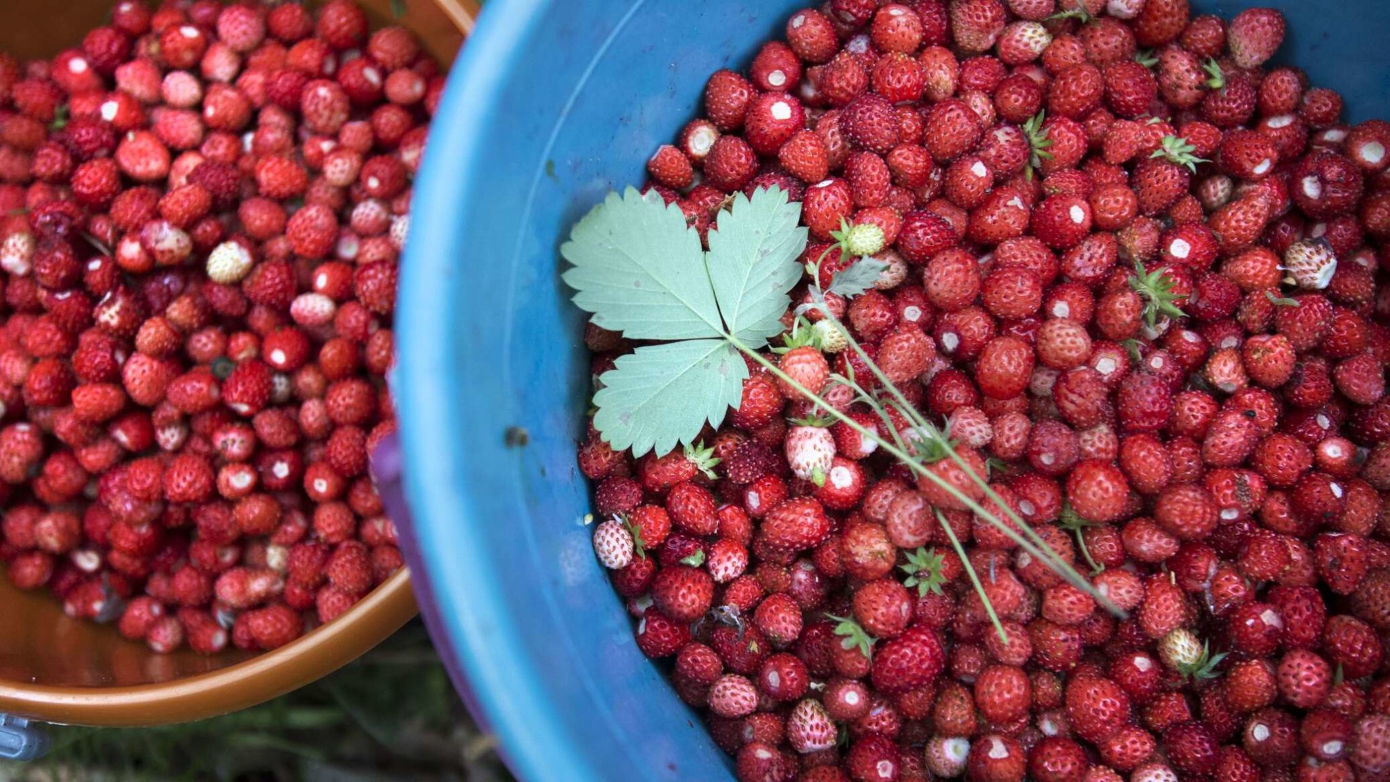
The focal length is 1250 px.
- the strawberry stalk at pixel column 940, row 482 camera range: 248 millimeters.
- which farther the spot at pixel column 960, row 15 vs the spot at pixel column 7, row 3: The spot at pixel column 7, row 3.
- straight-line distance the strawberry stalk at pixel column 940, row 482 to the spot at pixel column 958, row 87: 113 millimeters.
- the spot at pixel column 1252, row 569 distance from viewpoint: 275 millimeters.
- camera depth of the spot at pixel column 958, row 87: 310 millimeters.
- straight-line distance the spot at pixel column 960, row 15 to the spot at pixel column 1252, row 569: 147 millimeters.
